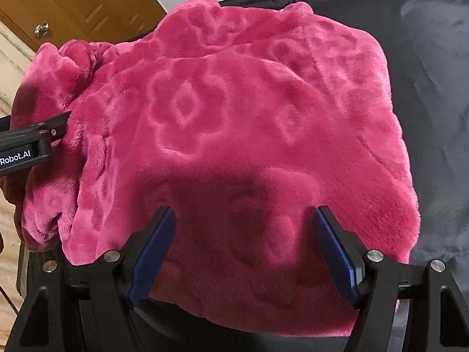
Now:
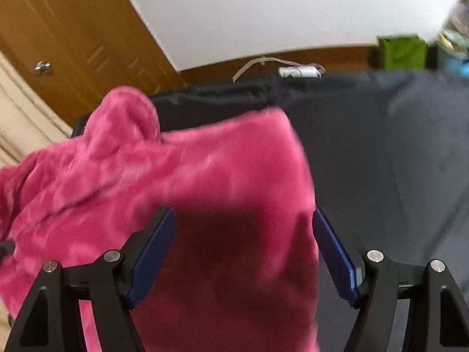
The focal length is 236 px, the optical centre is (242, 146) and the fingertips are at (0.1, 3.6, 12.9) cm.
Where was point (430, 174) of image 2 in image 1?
[444, 58]
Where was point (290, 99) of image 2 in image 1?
[312, 0]
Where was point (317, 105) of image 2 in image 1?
[336, 4]
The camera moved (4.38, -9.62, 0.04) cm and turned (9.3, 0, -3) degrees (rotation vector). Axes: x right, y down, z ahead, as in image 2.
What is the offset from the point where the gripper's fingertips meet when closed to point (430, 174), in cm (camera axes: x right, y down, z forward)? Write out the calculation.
Same point in image 1: (444, 58)
Lens distortion: too large to triangulate
Estimated depth ≈ 20.6 cm
Right of the camera ≈ 21.7 cm
Down from the camera ≈ 3.2 cm
From the fingertips = (right, down, depth) − fingertips = (21.7, 3.2, 20.6) − (0.1, 3.6, 12.9) = (21.6, -0.4, 7.7) cm
Between the fingers? no
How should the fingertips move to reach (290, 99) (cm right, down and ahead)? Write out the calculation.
Same point in image 1: (312, 0)
Lens distortion: too large to triangulate
Estimated depth ≈ 33.3 cm
Right of the camera ≈ 7.0 cm
Down from the camera ≈ -6.9 cm
From the fingertips = (right, down, depth) − fingertips = (7.0, -6.9, 33.3) − (0.1, 3.6, 12.9) = (6.9, -10.5, 20.4) cm
Between the fingers? no
